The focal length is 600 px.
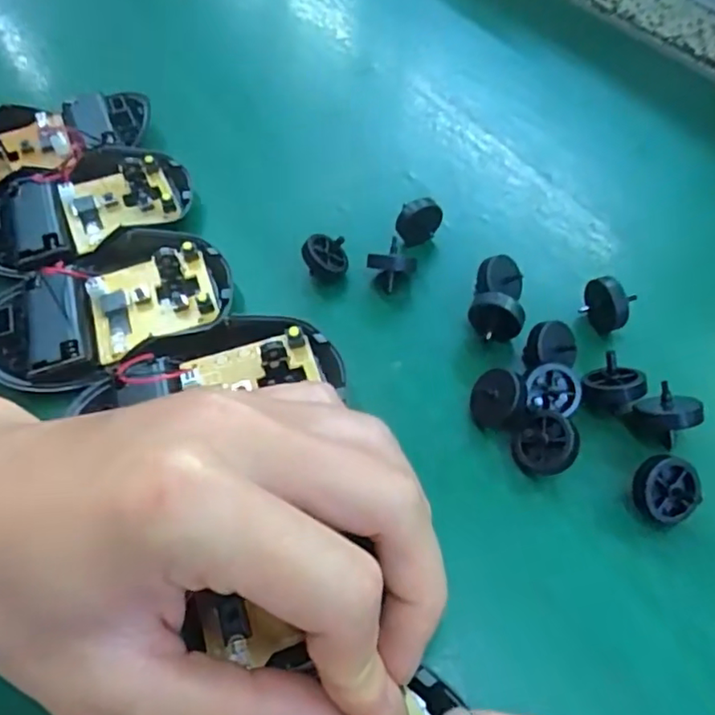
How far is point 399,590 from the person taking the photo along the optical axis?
14.4 centimetres

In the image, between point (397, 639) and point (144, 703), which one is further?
point (397, 639)

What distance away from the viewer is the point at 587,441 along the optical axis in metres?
0.203

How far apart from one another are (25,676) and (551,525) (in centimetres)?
14.3

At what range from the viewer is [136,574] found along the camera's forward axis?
11.3cm

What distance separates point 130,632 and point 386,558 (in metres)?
0.058

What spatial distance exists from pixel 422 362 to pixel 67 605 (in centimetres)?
14.5

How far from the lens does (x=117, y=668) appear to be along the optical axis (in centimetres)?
12.4

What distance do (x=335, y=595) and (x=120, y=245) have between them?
18.4 cm

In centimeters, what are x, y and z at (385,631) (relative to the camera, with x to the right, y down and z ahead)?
(0.7, 6.7, 14.7)

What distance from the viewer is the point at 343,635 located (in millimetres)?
122

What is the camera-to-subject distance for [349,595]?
120 millimetres

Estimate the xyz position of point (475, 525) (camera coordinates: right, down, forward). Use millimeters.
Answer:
(37, 53, 189)

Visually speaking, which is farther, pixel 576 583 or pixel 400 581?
pixel 576 583

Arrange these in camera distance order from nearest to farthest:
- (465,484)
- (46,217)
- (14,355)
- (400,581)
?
(400,581)
(465,484)
(14,355)
(46,217)

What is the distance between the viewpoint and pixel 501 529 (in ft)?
0.610

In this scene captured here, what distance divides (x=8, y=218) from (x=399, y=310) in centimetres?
17.5

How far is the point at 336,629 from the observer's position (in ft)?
0.396

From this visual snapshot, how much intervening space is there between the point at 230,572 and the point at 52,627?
38 mm

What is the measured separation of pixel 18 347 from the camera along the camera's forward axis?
0.220m

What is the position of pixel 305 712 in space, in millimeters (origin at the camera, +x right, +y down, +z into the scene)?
(-12, 80, 136)

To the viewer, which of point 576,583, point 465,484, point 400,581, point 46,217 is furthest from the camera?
point 46,217

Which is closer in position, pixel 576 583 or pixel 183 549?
pixel 183 549
